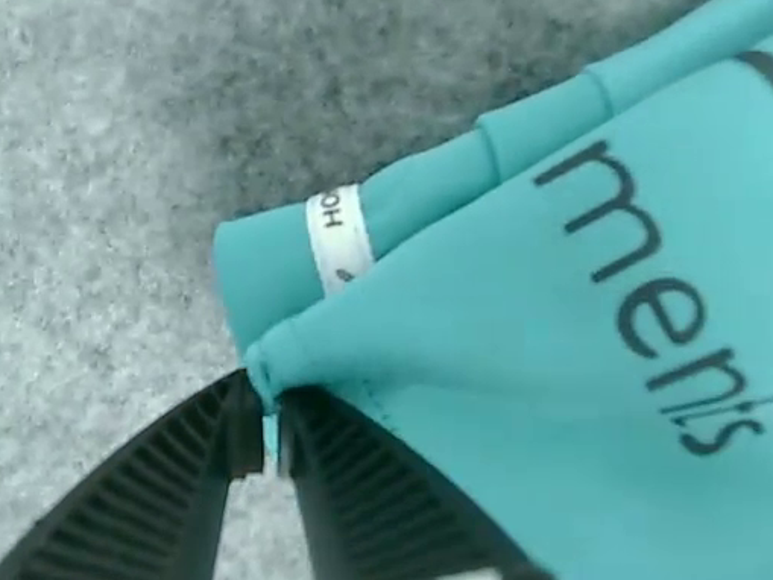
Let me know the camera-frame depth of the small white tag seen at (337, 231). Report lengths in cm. It's roughly 12.3 cm from the lens.
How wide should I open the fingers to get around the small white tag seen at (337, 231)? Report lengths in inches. That'd be about 0.4 in.
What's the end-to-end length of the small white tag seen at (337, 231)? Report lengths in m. About 0.016 m.
